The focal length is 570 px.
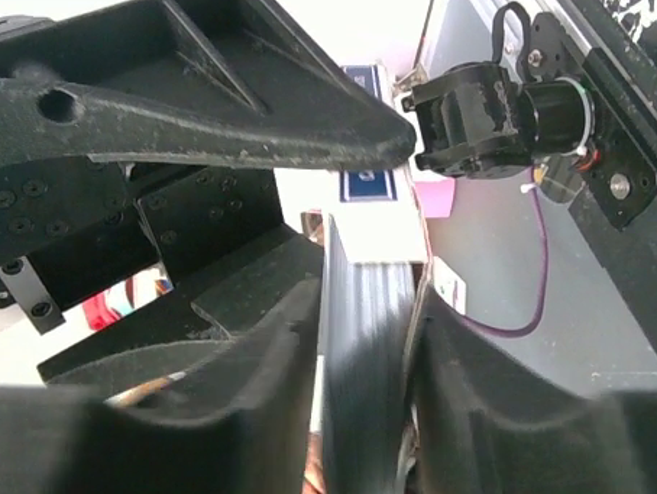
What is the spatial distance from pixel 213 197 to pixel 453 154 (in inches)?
9.79

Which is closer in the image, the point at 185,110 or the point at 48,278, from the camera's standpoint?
the point at 185,110

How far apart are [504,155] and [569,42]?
138 mm

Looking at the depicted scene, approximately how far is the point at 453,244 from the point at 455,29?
28.6 centimetres

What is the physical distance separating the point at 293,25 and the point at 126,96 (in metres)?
0.051

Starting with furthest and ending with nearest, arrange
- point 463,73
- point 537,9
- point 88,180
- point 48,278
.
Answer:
1. point 537,9
2. point 463,73
3. point 48,278
4. point 88,180

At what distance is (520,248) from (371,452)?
53.2cm

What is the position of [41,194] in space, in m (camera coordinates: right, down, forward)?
(-0.082, -0.015, 0.167)

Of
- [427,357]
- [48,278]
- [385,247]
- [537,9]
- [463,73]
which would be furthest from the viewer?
[537,9]

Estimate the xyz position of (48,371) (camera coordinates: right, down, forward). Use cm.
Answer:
(-9.0, 4.0, 19.0)

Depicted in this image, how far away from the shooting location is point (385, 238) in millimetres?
130

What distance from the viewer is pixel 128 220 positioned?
0.658 feet

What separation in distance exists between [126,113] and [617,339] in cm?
46.6

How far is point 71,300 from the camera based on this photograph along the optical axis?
205 mm

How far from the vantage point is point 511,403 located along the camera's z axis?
0.070 metres

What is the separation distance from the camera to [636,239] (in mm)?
430

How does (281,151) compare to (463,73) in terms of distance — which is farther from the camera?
(463,73)

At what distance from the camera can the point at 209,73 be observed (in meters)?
0.153

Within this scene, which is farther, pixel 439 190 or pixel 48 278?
pixel 439 190

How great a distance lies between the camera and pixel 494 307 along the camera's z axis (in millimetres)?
697

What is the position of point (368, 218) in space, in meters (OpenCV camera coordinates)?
(0.009, -0.007, 0.132)

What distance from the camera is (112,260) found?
20.6 centimetres

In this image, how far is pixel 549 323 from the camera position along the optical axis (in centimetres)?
57.9
